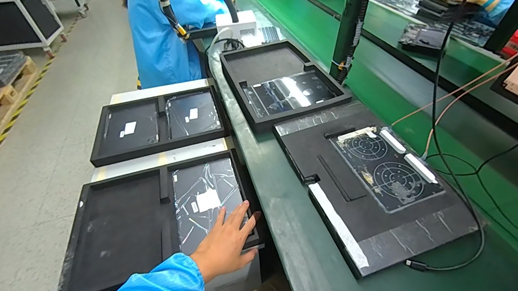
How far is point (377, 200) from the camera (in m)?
0.511
